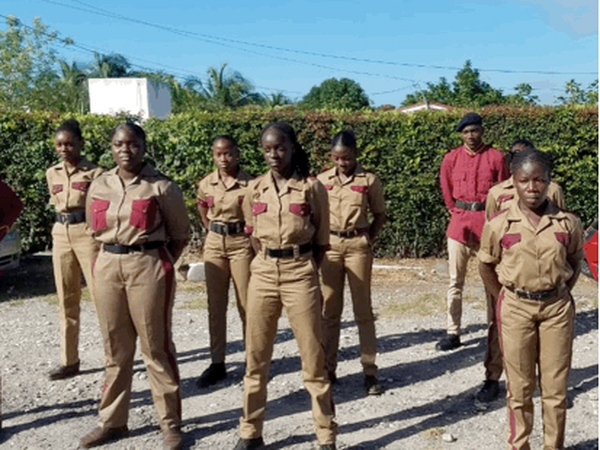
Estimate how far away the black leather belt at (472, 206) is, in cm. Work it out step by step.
Endpoints: (454, 204), (484, 207)
Physical size ≈ 25.9 cm
Size in pixels = sqrt((484 - 454)^2 + (207 - 204)^2) = 30 px
Focal length ≈ 760 px
Depth = focal length * physical size / size in pixels = 760 * 25.9 / 30 = 656.1 cm
